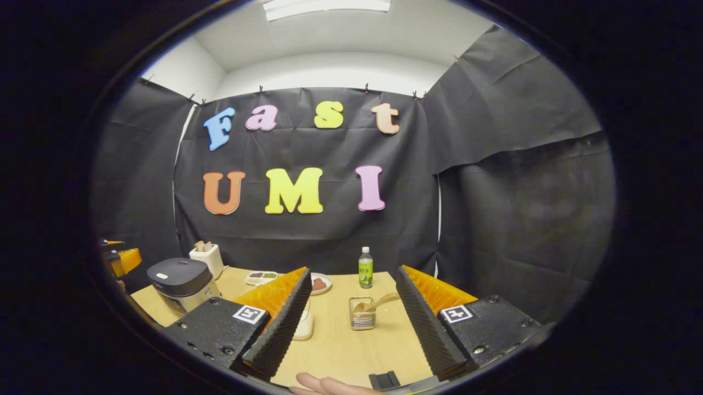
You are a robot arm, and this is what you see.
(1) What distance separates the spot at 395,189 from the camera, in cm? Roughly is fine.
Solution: 108 centimetres.
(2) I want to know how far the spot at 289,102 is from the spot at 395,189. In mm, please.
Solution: 986 millimetres.
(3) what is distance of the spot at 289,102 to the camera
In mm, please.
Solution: 994 millimetres.
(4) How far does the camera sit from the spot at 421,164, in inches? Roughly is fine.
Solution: 43 inches.
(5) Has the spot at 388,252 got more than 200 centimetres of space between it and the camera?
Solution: No.
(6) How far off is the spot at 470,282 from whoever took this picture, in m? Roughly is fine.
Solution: 0.65 metres.
